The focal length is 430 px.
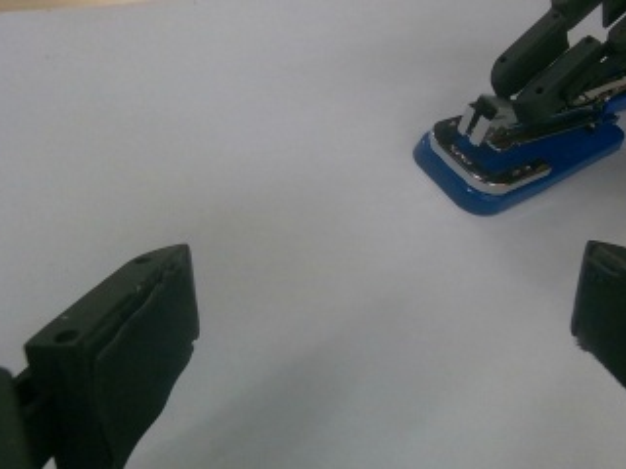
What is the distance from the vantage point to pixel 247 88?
25.1 centimetres

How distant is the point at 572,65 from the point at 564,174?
0.060 metres

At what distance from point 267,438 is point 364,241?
0.291ft

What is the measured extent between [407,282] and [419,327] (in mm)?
21

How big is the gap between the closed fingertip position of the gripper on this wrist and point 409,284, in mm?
66

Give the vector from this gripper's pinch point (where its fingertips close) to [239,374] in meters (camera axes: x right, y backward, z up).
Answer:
(-0.042, -0.031, -0.039)

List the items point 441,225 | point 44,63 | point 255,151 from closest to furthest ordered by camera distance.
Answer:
point 441,225 < point 255,151 < point 44,63

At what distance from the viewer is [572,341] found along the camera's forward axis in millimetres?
162

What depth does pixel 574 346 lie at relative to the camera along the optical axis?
161mm

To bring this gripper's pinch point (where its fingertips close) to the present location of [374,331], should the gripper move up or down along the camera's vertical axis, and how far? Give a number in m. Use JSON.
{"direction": "down", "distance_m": 0.029}

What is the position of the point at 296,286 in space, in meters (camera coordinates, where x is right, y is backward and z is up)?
(-0.006, -0.168, -0.020)

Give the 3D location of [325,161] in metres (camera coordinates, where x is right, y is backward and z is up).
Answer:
(0.007, -0.217, 0.037)

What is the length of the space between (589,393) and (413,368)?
67 millimetres

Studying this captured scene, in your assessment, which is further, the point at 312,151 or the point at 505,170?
the point at 312,151

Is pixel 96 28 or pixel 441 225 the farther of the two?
pixel 96 28

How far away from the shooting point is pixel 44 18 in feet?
0.902

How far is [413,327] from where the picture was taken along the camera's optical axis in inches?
6.31

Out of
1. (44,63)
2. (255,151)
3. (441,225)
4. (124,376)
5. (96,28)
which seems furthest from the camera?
(96,28)

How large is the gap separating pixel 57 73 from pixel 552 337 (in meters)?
0.279

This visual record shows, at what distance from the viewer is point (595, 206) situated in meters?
0.215

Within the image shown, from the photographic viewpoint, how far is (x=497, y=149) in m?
0.196

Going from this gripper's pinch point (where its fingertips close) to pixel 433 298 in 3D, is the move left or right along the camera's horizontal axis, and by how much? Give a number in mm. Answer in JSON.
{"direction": "right", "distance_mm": 31}

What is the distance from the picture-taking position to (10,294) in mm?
155

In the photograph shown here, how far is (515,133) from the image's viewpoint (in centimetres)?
20.3

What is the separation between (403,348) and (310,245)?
58 millimetres

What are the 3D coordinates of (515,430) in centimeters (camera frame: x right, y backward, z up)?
(6.8, -13.8, -6.7)

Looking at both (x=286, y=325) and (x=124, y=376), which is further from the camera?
(x=286, y=325)
